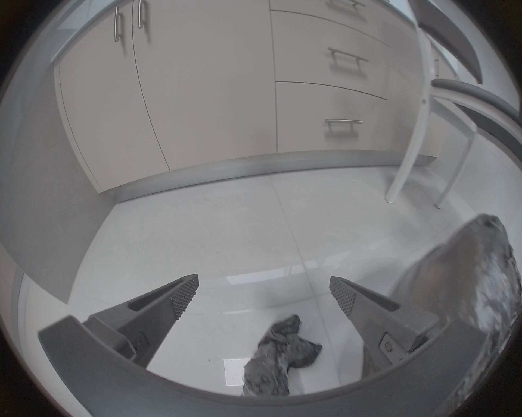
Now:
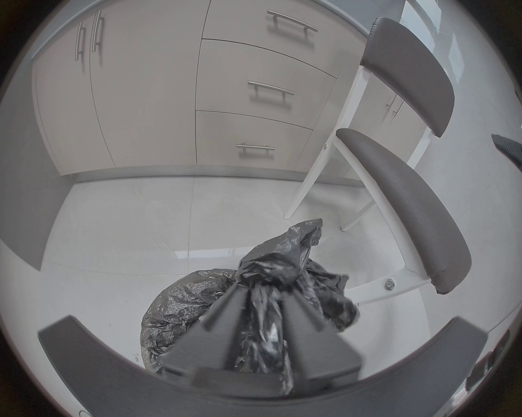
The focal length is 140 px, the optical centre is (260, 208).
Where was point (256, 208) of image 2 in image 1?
[356, 196]
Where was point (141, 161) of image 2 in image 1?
[204, 156]
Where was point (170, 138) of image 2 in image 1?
[244, 119]
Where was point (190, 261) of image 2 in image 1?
[310, 276]
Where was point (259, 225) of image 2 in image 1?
[369, 213]
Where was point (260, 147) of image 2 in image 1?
[347, 122]
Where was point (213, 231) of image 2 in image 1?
[324, 229]
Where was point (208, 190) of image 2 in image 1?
[292, 185]
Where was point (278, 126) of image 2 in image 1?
[359, 97]
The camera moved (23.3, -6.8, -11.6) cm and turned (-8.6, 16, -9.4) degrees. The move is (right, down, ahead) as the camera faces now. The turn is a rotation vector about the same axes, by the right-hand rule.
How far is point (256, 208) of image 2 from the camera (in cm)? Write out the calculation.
Same point in image 1: (356, 196)
Lens distortion: too large to triangulate
Estimated depth ≈ 62.3 cm
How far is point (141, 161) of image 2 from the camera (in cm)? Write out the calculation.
Same point in image 1: (204, 156)
Lens distortion: too large to triangulate
Estimated depth ≈ 44.6 cm
